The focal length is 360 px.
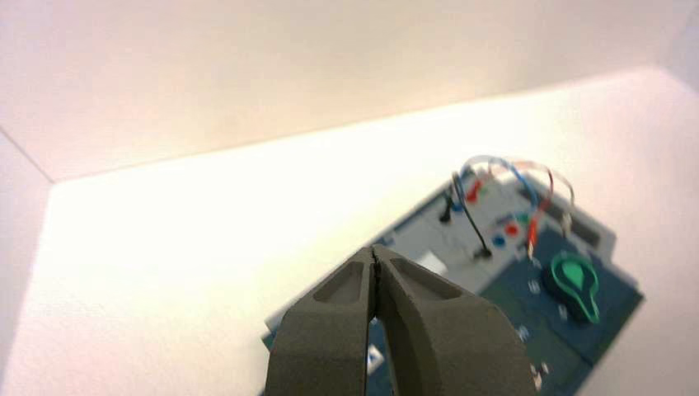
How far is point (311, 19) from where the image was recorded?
448 mm

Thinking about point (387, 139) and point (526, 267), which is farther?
point (387, 139)

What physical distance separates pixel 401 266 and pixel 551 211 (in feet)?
1.188

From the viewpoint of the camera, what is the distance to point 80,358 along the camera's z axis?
38.0 centimetres

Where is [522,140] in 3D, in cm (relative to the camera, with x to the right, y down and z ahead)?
(27.6, -9.7, 56.8)

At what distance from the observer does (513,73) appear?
1.993ft

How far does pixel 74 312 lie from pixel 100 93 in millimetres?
267

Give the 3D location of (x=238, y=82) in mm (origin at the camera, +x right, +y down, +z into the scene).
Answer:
(-150, -161, 485)

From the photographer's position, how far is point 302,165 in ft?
1.770

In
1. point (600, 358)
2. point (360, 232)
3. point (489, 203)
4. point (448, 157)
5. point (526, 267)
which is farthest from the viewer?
point (448, 157)

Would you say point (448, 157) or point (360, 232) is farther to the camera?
point (448, 157)

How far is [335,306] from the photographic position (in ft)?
0.277

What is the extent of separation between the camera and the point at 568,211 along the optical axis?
1.323 ft

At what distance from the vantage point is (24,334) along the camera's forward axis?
1.298 feet

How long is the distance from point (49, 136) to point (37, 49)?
0.126 metres

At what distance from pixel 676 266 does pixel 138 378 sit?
63.2 centimetres

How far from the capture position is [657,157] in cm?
54.3

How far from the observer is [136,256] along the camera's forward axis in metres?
0.451

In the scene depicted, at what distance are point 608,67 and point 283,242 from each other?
26.54 inches

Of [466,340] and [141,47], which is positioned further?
[141,47]

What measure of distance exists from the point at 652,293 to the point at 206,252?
538mm

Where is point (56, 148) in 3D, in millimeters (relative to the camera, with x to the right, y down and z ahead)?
(-400, -73, 484)

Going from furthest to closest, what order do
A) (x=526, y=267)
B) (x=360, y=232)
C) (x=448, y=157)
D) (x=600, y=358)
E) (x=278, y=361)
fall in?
(x=448, y=157) > (x=360, y=232) > (x=526, y=267) > (x=600, y=358) > (x=278, y=361)
